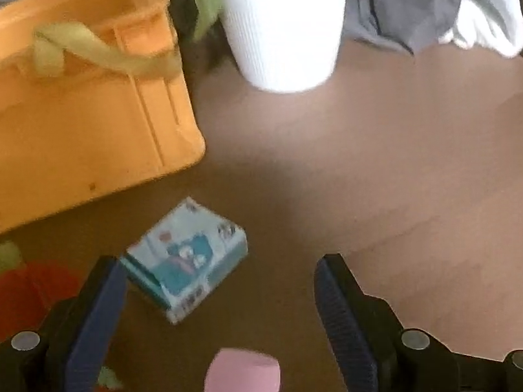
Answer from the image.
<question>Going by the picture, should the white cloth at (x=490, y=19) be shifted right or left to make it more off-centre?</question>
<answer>right</answer>
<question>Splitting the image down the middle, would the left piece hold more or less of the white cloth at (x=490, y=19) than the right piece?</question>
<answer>less</answer>
